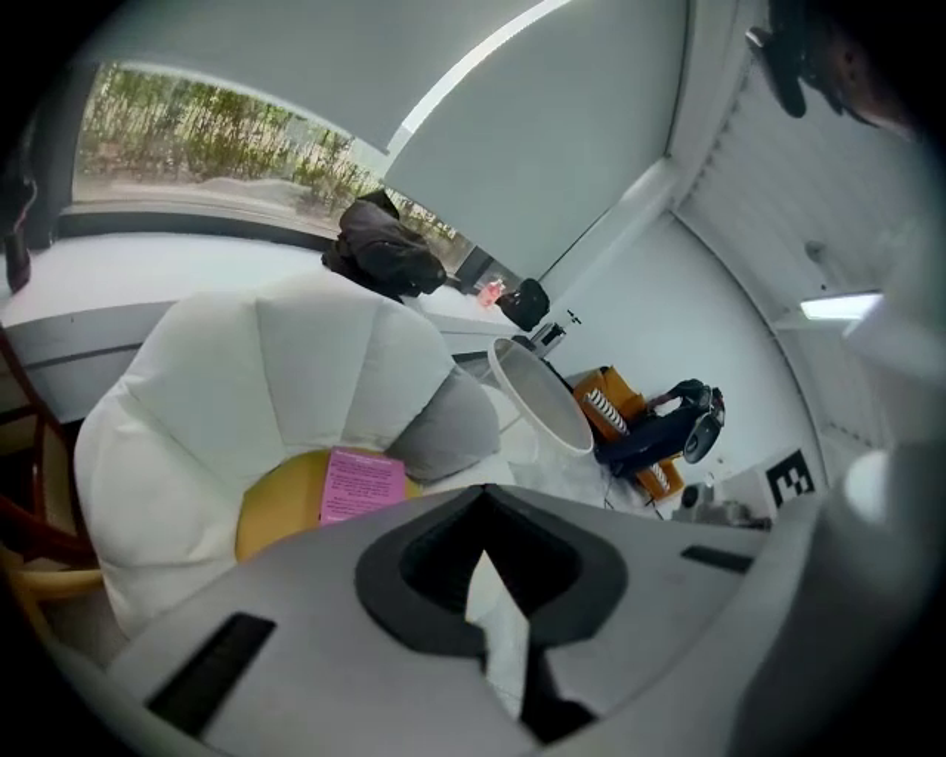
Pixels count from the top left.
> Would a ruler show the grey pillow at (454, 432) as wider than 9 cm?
yes
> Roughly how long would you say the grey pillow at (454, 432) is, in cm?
I make the grey pillow at (454, 432) about 29.6 cm.
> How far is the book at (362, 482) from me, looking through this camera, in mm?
The book at (362, 482) sits about 391 mm away.
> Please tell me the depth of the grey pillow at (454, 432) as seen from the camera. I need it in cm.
That's 55.7 cm.
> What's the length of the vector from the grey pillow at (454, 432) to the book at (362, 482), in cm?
They're about 24.7 cm apart.
